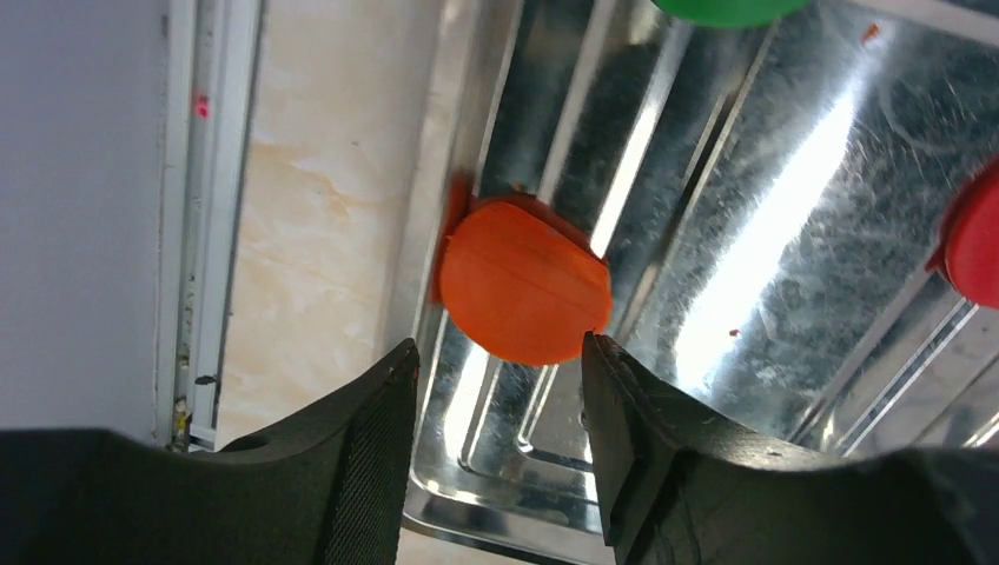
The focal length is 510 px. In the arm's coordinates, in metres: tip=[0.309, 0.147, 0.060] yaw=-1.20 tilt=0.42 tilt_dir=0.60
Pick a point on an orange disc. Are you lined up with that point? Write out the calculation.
Orange disc: pixel (526, 283)
Where the gripper would land: (518, 291)
Error right in the image ≈ 0.002 m
Error up in the image ≈ 0.003 m
Image right, in the arm's axes = (cos(yaw), sin(yaw)) = (cos(-1.20), sin(-1.20)) = (0.362, -0.932)
Image up, in the arm's axes = (-sin(yaw), cos(yaw)) = (0.932, 0.362)
Move = error right * image right + error up * image up = 0.002 * (0.362, -0.932) + 0.003 * (0.932, 0.362) = (0.004, -0.001) m
Goal = tip + move = (0.309, 0.147) + (0.004, -0.001) = (0.313, 0.146) m
Distance to move = sqrt(0.004^2 + (-0.001)^2) = 0.004 m
Lined up (within 0.02 m)? 0.004 < 0.02, so yes
